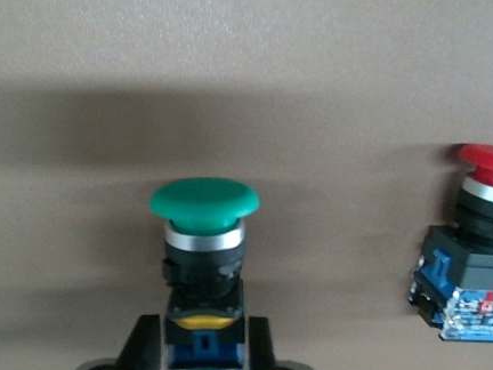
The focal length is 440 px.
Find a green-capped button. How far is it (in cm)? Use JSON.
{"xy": [203, 207], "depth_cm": 15.3}
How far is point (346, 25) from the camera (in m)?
0.167
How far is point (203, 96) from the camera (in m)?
0.167
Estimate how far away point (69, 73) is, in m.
0.159
